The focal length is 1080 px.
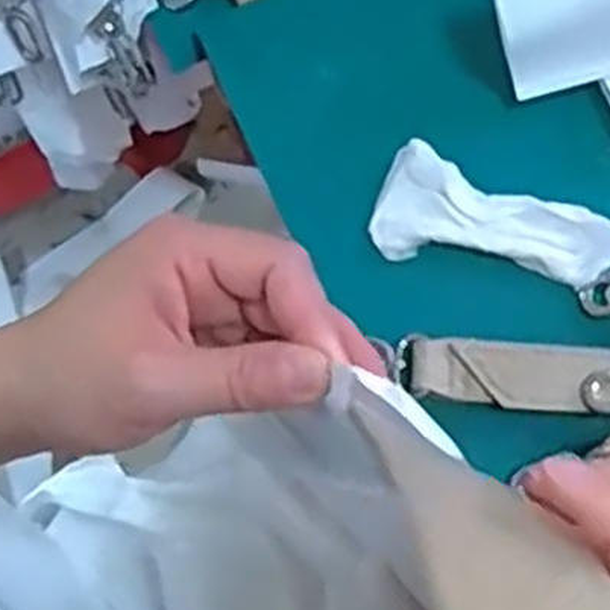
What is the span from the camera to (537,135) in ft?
1.465

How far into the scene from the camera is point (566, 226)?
429mm

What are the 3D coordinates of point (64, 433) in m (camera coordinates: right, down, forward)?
(-0.072, 0.038, 0.331)

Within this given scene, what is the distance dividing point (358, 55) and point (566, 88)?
0.091m

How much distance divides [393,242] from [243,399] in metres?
0.137

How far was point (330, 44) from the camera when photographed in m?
0.469

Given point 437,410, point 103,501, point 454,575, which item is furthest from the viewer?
point 103,501

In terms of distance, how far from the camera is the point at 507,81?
17.34 inches

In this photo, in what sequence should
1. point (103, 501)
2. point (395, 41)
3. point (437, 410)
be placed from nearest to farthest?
point (437, 410) < point (395, 41) < point (103, 501)

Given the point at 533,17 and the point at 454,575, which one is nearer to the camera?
the point at 454,575

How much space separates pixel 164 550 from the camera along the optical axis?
1.717ft

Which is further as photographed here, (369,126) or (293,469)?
(293,469)

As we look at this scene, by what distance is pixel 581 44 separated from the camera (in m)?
0.427

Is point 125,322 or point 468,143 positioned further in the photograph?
point 468,143

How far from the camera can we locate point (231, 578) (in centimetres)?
50.7

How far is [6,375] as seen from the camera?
13.18 inches

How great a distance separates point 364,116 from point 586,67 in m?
0.094

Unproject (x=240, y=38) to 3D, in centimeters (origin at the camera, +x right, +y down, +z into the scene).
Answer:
(-2.9, -11.8, 47.5)

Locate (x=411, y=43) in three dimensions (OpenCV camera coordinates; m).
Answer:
(0.046, -0.113, 0.461)

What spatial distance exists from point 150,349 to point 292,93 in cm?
18.2

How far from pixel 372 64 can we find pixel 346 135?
0.036 metres

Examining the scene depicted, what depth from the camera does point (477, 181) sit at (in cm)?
44.4
